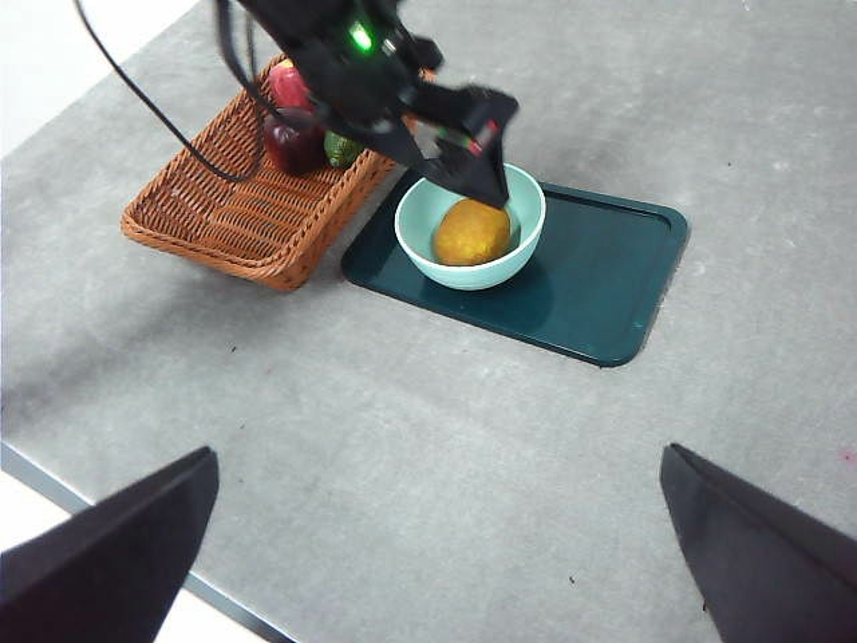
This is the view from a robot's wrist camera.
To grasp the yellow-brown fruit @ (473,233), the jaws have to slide right.
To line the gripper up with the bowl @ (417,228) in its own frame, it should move 1.8 centimeters left and 3.6 centimeters down.
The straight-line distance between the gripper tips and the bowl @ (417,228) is 38.3 centimeters.
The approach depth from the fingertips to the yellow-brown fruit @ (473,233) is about 35.6 centimeters.
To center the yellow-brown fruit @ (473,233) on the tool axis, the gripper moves 2.6 centimeters right and 3.5 centimeters down.
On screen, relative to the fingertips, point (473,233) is higher.
